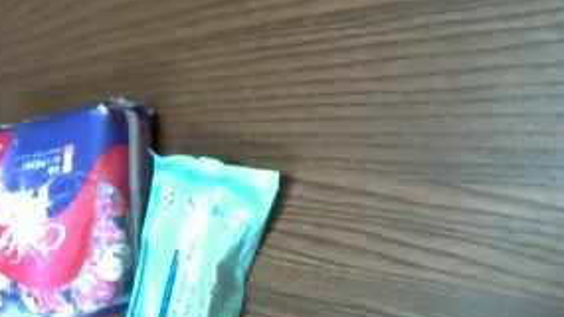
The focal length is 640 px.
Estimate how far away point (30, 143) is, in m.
0.389
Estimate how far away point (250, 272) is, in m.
0.381
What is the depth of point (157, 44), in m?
0.429
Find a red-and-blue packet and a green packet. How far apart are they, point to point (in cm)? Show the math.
Red-and-blue packet: at (52, 171), depth ~ 37.7 cm
Green packet: at (210, 203), depth ~ 36.8 cm
Difference in the image plane ~ 9.7 cm
Depth difference = 37.7 - 36.8 = 0.9 cm
Total distance = sqrt(difference in the image plane**2 + depth difference**2) = sqrt(9.7**2 + 0.9**2) = 9.7 cm
